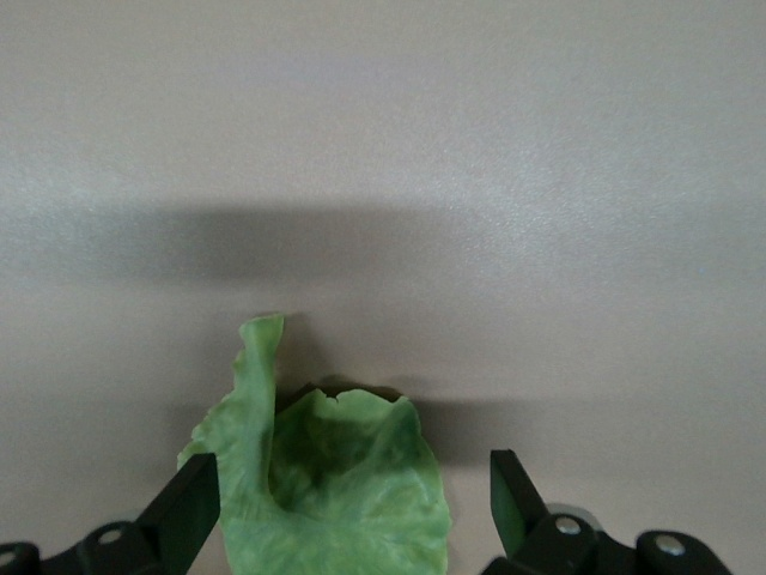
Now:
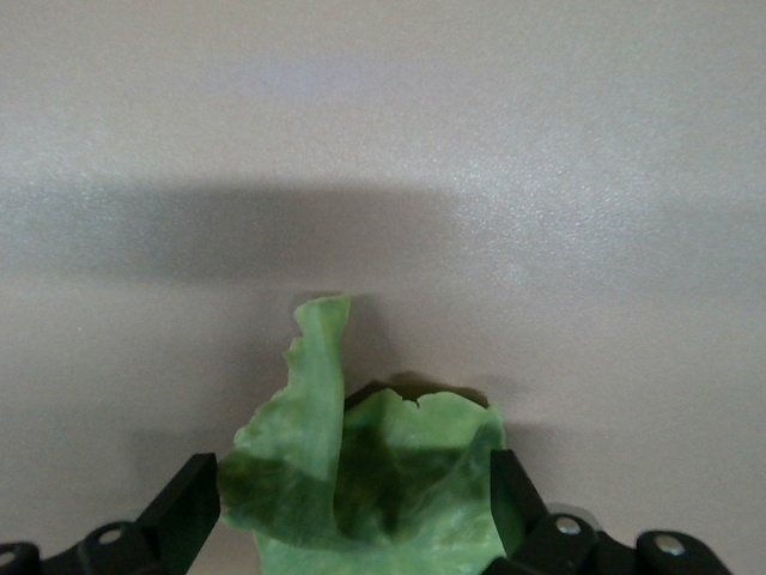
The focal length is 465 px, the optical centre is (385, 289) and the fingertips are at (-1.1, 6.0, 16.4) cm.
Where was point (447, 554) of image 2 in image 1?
[373, 525]
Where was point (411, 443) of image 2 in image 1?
[335, 432]
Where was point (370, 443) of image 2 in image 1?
[304, 434]
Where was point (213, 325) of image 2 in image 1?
[179, 332]
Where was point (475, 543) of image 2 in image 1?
[398, 515]
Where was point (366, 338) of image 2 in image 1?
[302, 347]
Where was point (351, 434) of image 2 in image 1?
[289, 427]
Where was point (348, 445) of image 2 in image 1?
[287, 435]
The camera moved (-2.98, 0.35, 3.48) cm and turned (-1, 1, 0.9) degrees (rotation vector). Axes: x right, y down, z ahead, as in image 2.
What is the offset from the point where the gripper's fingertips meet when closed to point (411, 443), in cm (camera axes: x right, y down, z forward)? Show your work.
Match in image 1: (335, 432)
Lens distortion: small
With the camera's turn undone = (335, 432) rotated by (1, -1, -0.9) degrees = (329, 424)
Disparity in x = 329 - 411 = -82 px
Pixels from centre = 329 - 385 = -56 px
Depth = (focal length * move right - pixels from centre * move ahead) / disparity = (465 * (-2.98) - (-56) * 3.48) / (-82) = (-1385.7 - (-194.88)) / (-82) = -1190.82 / (-82) = 14.5 cm
Right of the camera = (x - centre x) * depth / focal length = (411 - 385) * 14.5 / 465 = 0.8 cm
Down from the camera = (y - centre y) * depth / focal length = (443 - 289) * 14.5 / 465 = 4.8 cm
From the fingertips = (right, down, depth) - fingertips = (0.8, 4.8, 14.5) - (-1.1, 6.0, 16.4) = (1.9, -1.2, -1.9) cm
Between the fingers? maybe
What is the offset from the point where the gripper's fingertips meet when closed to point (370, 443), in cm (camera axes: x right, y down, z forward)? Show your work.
Match in image 1: (304, 434)
Lens distortion: small
With the camera's turn undone = (304, 434) rotated by (1, -1, -0.9) degrees = (298, 427)
Disparity in x = 298 - 370 = -72 px
Pixels from centre = 298 - 385 = -87 px
Depth = (focal length * move right - pixels from centre * move ahead) / disparity = (465 * (-2.98) - (-87) * 3.48) / (-72) = (-1385.7 - (-302.76)) / (-72) = -1082.94 / (-72) = 15.0 cm
Right of the camera = (x - centre x) * depth / focal length = (370 - 385) * 15.0 / 465 = -0.5 cm
Down from the camera = (y - centre y) * depth / focal length = (443 - 289) * 15.0 / 465 = 5.0 cm
From the fingertips = (right, down, depth) - fingertips = (-0.5, 5.0, 15.0) - (-1.1, 6.0, 16.4) = (0.6, -1.0, -1.4) cm
Between the fingers? maybe
